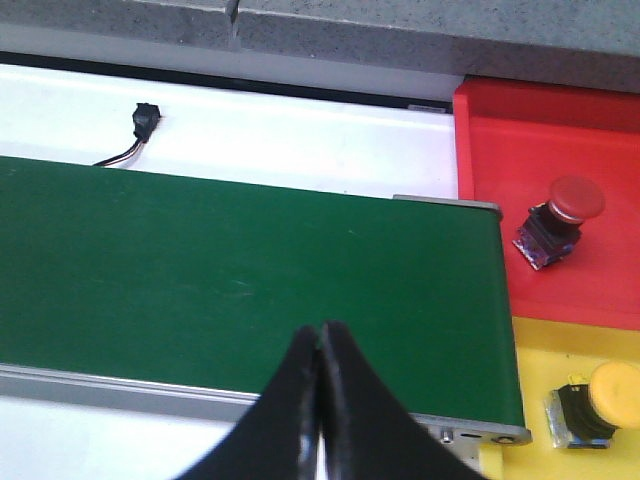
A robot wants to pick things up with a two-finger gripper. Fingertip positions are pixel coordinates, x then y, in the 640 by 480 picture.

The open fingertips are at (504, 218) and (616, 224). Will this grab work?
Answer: Yes

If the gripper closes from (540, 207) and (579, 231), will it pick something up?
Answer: No

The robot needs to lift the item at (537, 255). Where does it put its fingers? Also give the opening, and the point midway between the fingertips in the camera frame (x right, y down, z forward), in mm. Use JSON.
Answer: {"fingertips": [[523, 197], [597, 242]], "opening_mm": 59, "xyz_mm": [175, -8, 366]}

